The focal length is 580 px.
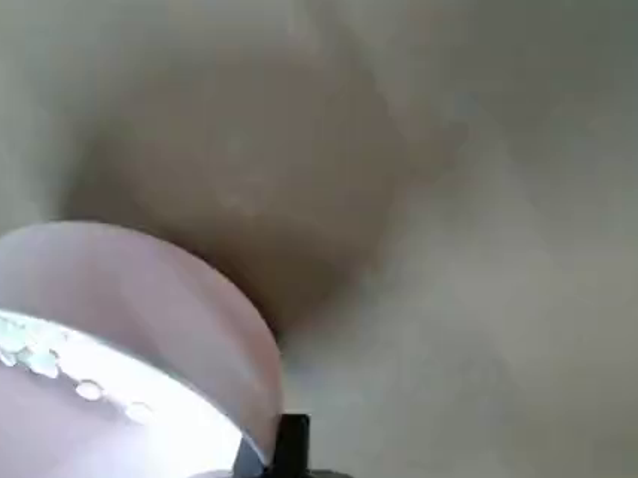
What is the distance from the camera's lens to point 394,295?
0.588 ft

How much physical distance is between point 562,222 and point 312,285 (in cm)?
7.6

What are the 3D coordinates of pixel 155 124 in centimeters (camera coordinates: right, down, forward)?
(-4.7, -3.3, 16.5)

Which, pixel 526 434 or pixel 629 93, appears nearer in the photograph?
pixel 629 93

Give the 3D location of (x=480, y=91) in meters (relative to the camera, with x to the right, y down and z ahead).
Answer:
(0.040, -0.037, 0.144)

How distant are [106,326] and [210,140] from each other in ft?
0.220

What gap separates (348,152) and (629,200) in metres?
0.075

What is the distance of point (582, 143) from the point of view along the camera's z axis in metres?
0.146

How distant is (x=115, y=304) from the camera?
0.406 feet

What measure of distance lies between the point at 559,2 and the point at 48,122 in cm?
14.3

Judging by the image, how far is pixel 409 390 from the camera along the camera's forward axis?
197 millimetres

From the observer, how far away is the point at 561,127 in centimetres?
14.5

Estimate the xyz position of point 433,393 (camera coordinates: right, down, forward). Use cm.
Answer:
(3.9, 5.3, 19.6)

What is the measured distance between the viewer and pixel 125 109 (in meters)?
0.165

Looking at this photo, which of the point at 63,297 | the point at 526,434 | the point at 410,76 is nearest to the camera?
the point at 63,297

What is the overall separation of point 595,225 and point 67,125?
154mm

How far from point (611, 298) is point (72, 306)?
5.64 inches

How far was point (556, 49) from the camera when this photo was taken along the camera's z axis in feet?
0.447

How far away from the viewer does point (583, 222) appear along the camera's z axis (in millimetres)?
156

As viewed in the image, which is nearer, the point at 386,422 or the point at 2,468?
the point at 2,468

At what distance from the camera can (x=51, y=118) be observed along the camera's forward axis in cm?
17.1

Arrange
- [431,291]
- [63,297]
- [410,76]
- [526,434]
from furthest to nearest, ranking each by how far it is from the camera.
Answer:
[526,434] → [431,291] → [410,76] → [63,297]

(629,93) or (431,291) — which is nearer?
(629,93)
